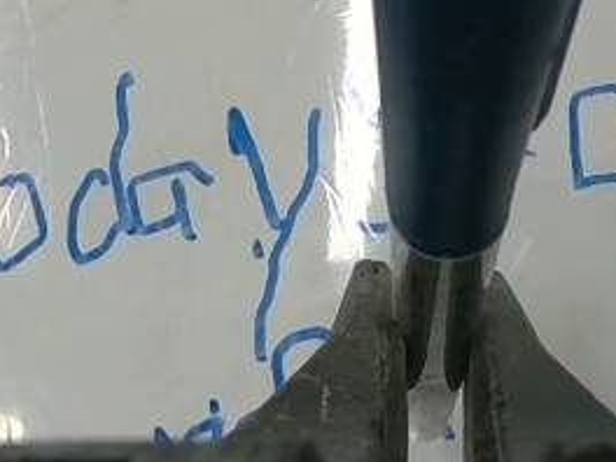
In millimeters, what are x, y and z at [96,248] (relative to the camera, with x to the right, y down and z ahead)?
(-50, 4, 233)

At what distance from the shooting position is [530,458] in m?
0.075

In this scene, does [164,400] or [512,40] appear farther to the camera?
[164,400]

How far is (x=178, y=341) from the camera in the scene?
22.9 centimetres

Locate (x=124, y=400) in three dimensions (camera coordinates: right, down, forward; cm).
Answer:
(-4.3, 4.1, 23.3)

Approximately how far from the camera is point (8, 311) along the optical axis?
24.0cm

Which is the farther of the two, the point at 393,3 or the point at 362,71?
the point at 362,71

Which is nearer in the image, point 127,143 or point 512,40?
point 512,40

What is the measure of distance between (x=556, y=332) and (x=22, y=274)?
13.1cm

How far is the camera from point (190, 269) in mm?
227

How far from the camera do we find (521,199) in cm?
21.4

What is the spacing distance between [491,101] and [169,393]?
186 millimetres

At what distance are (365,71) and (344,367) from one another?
0.131 m

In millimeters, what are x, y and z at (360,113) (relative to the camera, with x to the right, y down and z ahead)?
(13, -29, 222)

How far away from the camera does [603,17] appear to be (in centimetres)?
21.0

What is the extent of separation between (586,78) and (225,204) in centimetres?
9.2

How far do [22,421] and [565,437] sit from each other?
7.33 inches

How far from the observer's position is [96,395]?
235 mm

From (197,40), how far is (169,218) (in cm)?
4.4

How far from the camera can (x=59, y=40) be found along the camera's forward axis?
0.238 meters

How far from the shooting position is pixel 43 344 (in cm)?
23.8
